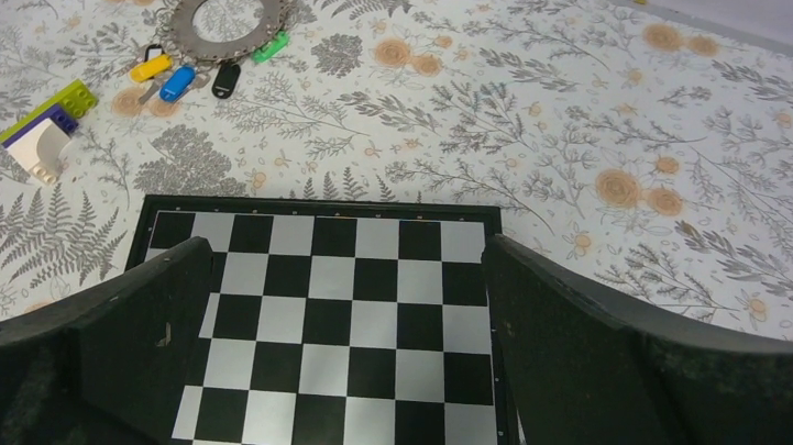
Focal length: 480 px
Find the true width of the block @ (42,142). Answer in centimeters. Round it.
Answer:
5cm
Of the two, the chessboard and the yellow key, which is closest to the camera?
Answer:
the chessboard
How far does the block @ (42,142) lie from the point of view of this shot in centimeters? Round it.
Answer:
46cm
